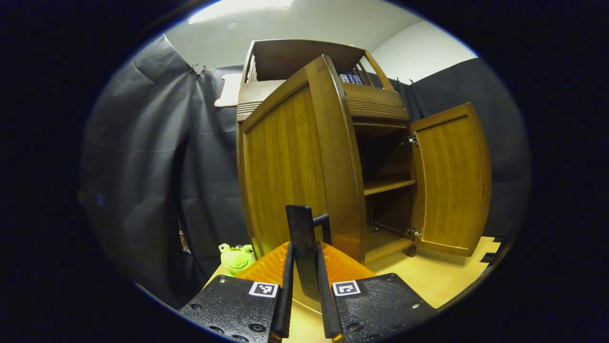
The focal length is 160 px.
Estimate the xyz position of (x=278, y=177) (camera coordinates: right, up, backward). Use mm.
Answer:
(-38, -7, -225)

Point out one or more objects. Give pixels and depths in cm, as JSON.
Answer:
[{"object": "green frog toy", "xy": [237, 257], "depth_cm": 36.5}, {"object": "dark upright handle", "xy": [300, 238], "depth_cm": 11.1}]

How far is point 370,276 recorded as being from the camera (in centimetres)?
6.5

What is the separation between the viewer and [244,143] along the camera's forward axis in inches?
12.73

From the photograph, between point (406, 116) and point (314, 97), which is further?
point (406, 116)

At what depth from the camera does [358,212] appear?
4.92 inches

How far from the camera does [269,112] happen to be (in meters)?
0.240

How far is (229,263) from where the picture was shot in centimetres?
34.9

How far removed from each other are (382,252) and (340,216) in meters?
0.486

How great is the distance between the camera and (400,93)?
86.2 centimetres

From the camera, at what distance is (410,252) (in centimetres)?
43.7

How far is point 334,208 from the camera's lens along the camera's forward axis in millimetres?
140

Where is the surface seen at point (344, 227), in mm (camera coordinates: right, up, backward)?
(39, -58, -133)

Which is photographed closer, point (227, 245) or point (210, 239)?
point (227, 245)

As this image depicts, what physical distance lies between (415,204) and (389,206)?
17.0cm

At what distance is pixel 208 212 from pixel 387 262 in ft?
2.793

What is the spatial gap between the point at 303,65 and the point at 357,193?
82.8 cm

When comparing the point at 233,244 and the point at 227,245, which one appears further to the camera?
the point at 233,244
